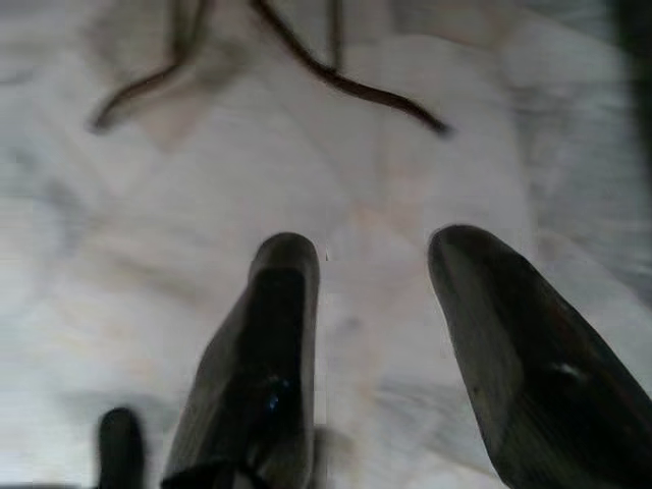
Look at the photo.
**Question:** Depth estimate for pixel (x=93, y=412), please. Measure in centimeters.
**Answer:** 62.0 cm.

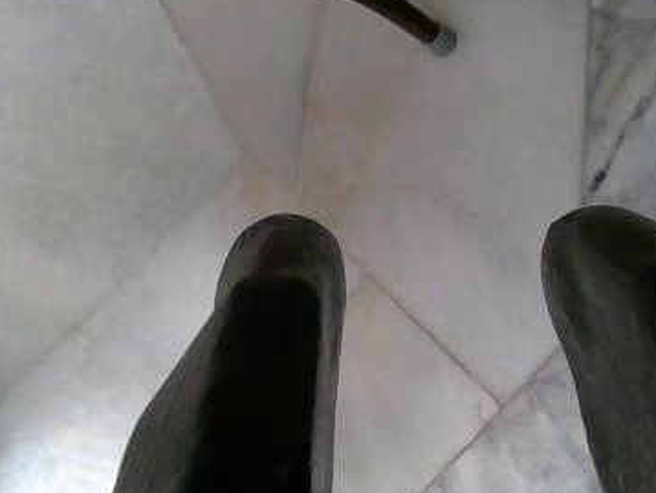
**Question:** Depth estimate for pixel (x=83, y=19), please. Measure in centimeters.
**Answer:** 64.4 cm.

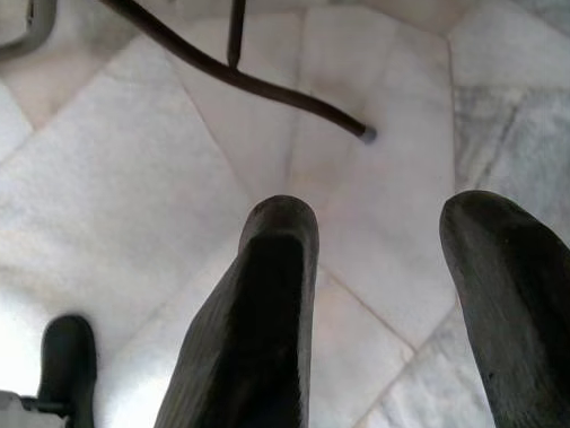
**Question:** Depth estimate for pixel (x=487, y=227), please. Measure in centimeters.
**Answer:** 8.1 cm.

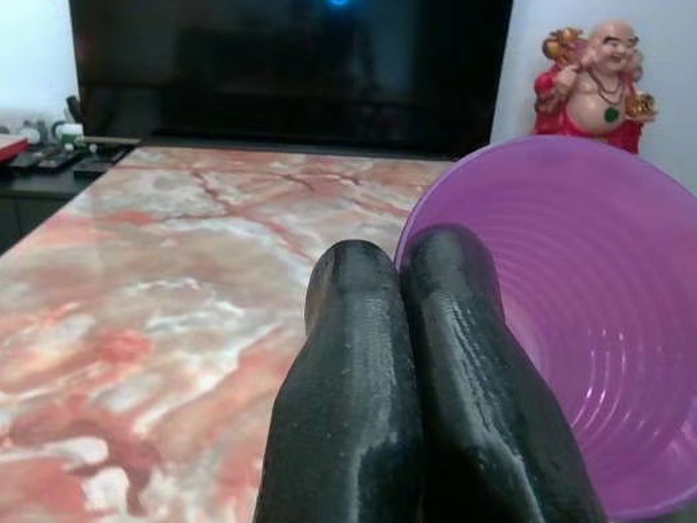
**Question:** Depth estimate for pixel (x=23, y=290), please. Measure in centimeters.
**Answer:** 46.8 cm.

